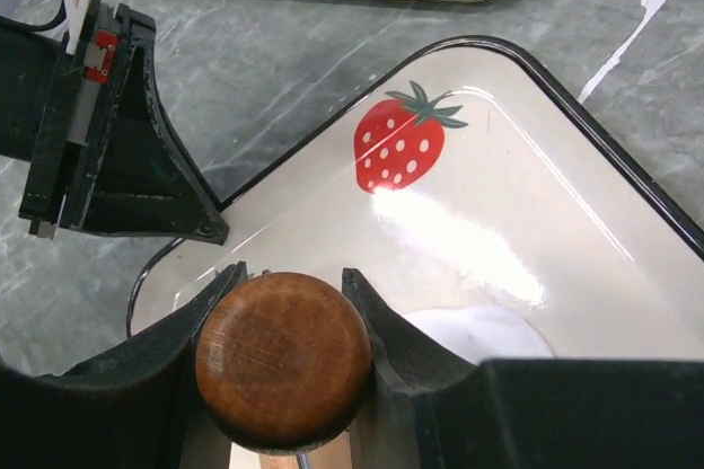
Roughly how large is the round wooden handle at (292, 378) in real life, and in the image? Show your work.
True size ≈ 2.9 cm
Opposite edges: (244, 283), (324, 442)
Apparent size = sqrt((324 - 244)^2 + (442 - 283)^2) = 178 px
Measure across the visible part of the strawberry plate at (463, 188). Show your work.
True size ≈ 13.1 cm
Opposite edges: (459, 312), (483, 38)
Apparent size = sqrt((483 - 459)^2 + (312 - 38)^2) = 275 px
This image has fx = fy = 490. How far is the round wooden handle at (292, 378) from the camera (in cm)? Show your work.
Distance = focal length * true size / apparent size = 490 * 2.9 / 178 = 8.0 cm
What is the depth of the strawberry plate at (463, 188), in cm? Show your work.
Distance = focal length * true size / apparent size = 490 * 13.1 / 275 = 23.3 cm
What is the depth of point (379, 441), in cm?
7.2
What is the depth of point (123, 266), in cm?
33.4
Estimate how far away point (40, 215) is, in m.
0.21
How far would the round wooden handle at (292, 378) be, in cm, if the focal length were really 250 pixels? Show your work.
Distance = focal length * true size / apparent size = 250 * 2.9 / 178 = 4.1 cm
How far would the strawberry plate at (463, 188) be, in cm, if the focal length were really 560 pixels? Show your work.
Distance = focal length * true size / apparent size = 560 * 13.1 / 275 = 26.7 cm
